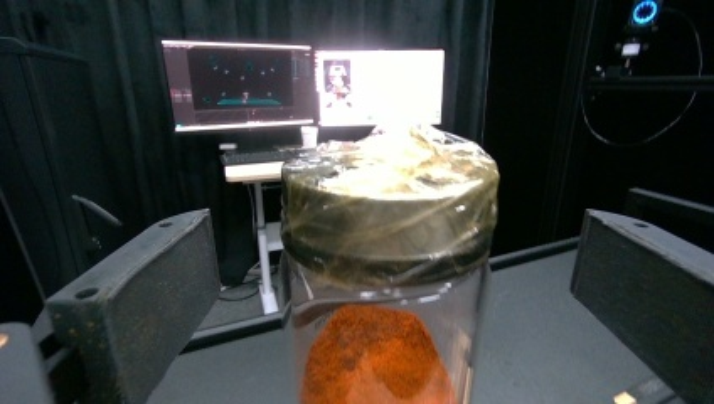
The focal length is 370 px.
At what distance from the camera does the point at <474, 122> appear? 2.25m
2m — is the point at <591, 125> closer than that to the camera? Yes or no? yes
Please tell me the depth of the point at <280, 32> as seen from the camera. 1.87m
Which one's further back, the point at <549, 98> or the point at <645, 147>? the point at <549, 98>
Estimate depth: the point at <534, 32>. 1.37m
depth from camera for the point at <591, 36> 1.17m
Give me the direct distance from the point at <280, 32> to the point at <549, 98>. 1.32m
